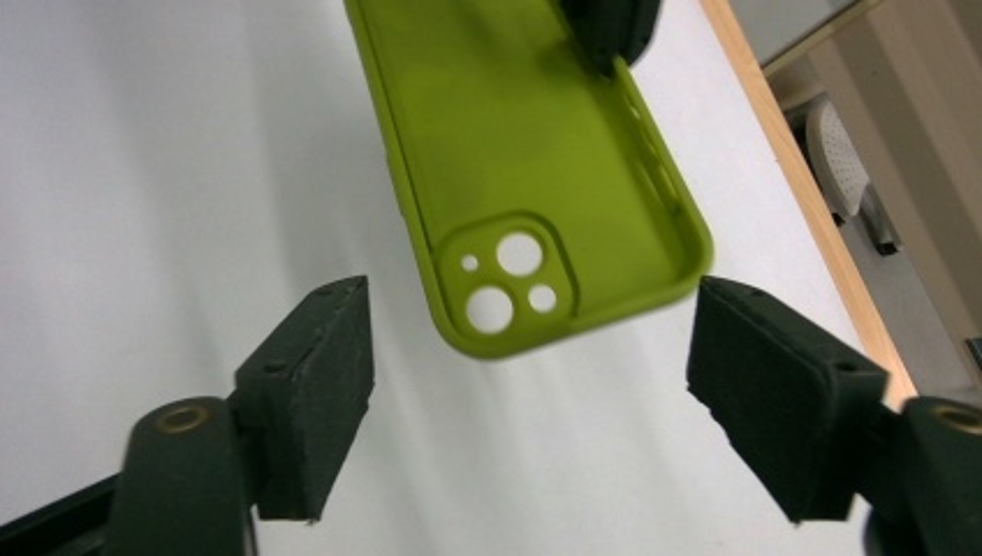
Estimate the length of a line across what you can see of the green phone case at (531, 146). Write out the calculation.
Real size ~ 7.7 cm
Edges: (396, 187), (647, 112)
Size in the image = sqrt((647 - 396)**2 + (187 - 112)**2) = 262 px
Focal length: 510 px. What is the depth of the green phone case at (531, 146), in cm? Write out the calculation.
Depth = focal length * real size / size in the image = 510 * 7.7 / 262 = 15.0 cm
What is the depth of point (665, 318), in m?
0.281
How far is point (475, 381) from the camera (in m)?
0.214
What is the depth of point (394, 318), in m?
0.204
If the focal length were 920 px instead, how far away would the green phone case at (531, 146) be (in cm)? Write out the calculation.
Depth = focal length * real size / size in the image = 920 * 7.7 / 262 = 27.0 cm
